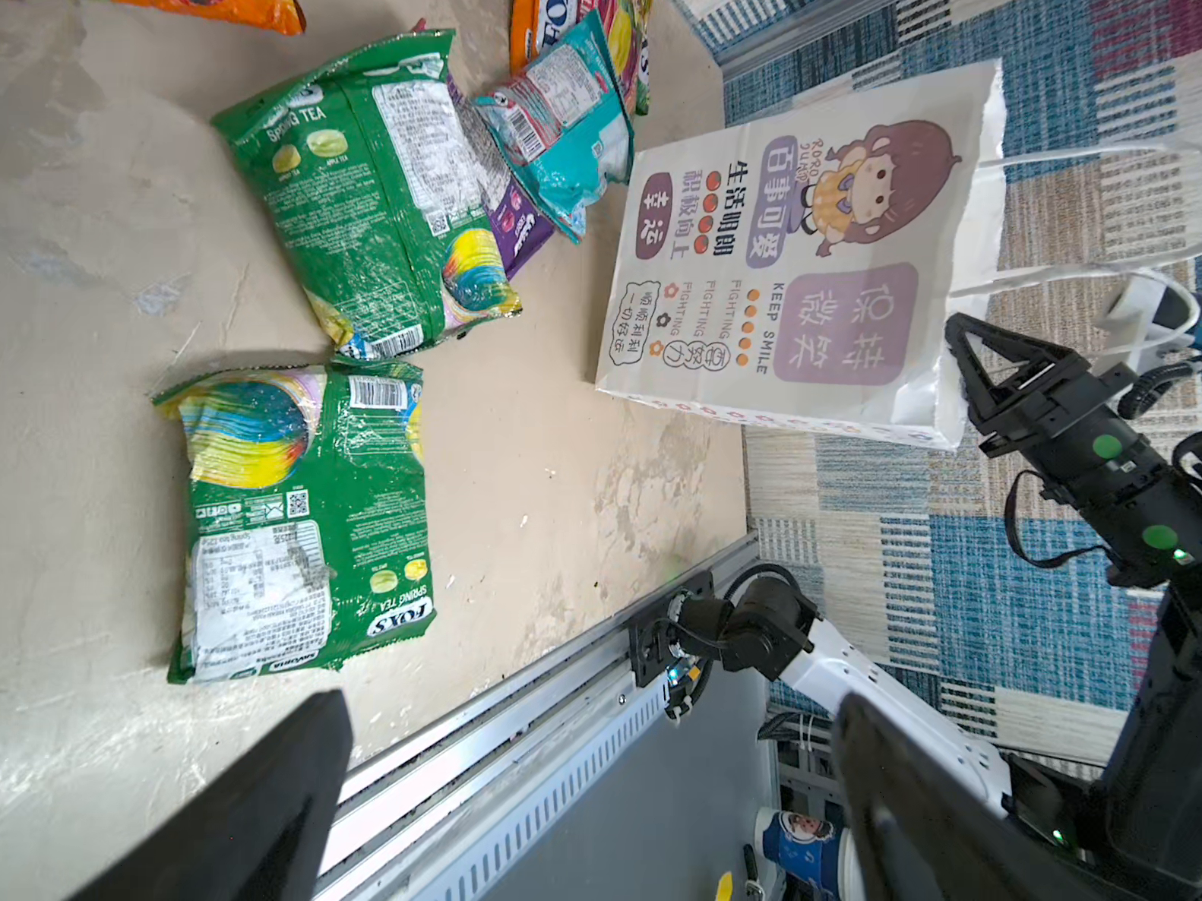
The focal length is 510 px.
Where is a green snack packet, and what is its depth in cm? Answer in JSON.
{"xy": [309, 580], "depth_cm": 25.2}
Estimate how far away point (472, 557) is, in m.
0.373
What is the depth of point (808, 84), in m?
0.792
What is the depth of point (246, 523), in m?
0.230
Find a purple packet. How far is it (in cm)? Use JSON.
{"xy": [522, 228], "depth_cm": 39.7}
